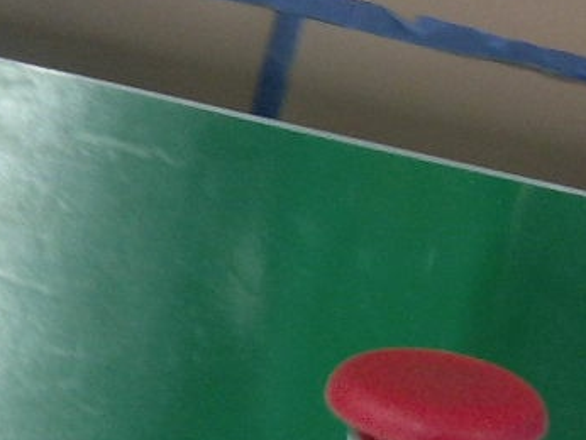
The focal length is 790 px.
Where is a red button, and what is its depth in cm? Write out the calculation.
Position in the image: (437, 410)
Opposite edges: (326, 389), (544, 432)
Apparent span = sqrt((544 - 326)**2 + (432 - 389)**2) = 222 px
Physical span ~ 4.2 cm
Depth = focal length * physical span / apparent span = 790 * 4.2 / 222 = 14.9 cm
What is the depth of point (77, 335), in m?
0.215
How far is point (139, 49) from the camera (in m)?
0.269
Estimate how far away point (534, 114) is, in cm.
27.1
